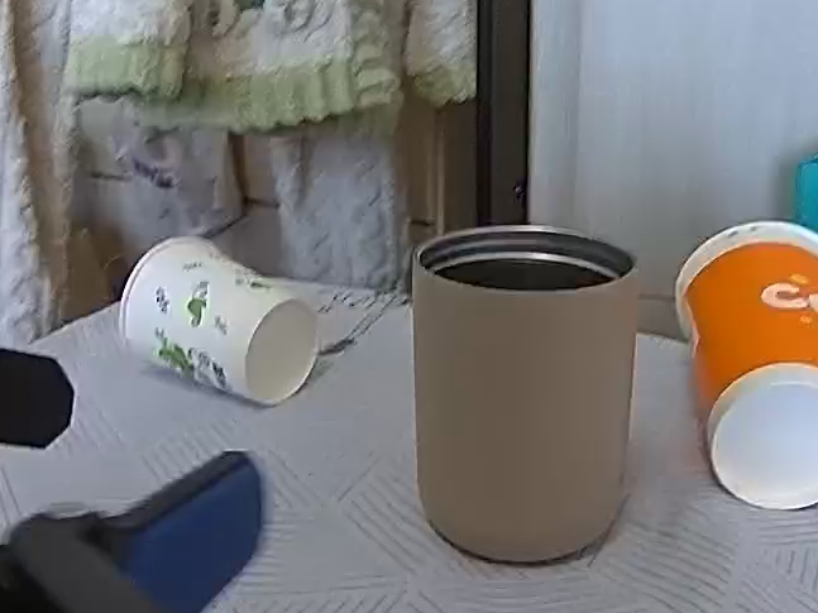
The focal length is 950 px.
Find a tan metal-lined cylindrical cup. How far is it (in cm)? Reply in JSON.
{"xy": [525, 316], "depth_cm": 28.3}
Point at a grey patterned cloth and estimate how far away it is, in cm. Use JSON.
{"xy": [708, 607], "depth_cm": 29.1}
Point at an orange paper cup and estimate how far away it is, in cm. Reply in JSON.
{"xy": [764, 300], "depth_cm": 39.1}
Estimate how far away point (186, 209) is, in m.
1.41
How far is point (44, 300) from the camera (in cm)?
97.0
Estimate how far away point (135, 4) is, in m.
0.73
